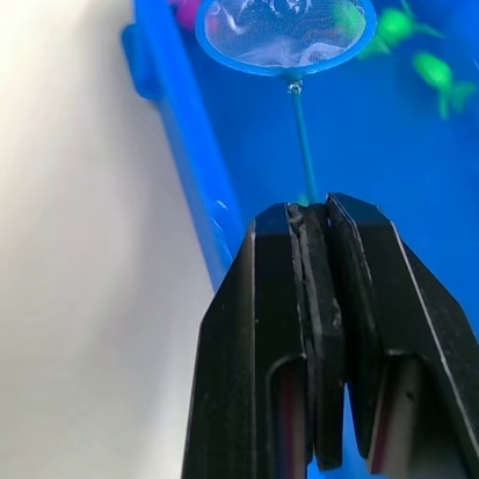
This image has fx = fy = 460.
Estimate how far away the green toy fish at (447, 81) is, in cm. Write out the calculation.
Real span ~ 3.3 cm
Opposite edges: (434, 56), (462, 108)
Span in the image = sqrt((462 - 434)**2 + (108 - 56)**2) = 59 px
Depth = focal length * real span / span in the image = 460 * 3.3 / 59 = 25.7 cm
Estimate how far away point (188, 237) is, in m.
0.20
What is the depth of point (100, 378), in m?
0.17
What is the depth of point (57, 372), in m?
0.17
